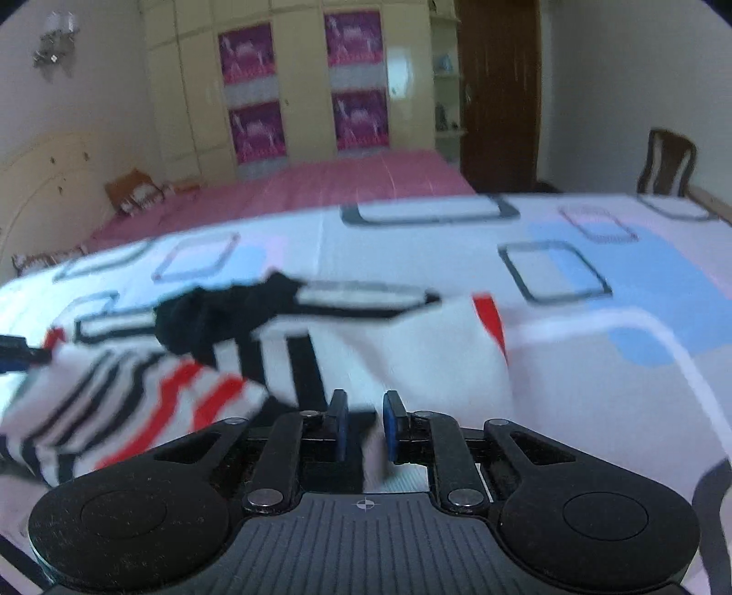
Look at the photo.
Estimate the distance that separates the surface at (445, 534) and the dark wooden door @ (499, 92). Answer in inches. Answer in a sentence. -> Measured in 3D, the distance from the surface at (445, 534) to the dark wooden door @ (499, 92) is 130.4 inches.
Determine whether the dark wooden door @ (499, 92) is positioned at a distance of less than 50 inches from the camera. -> no
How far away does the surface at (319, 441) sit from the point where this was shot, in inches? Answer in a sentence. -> Looking through the camera, the surface at (319, 441) is about 3.4 inches away.
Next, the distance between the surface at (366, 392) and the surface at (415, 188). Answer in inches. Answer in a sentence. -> The 3D distance between the surface at (366, 392) and the surface at (415, 188) comes to 47.1 inches.
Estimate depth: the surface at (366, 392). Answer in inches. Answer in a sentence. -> The distance from the camera to the surface at (366, 392) is 8.2 inches.
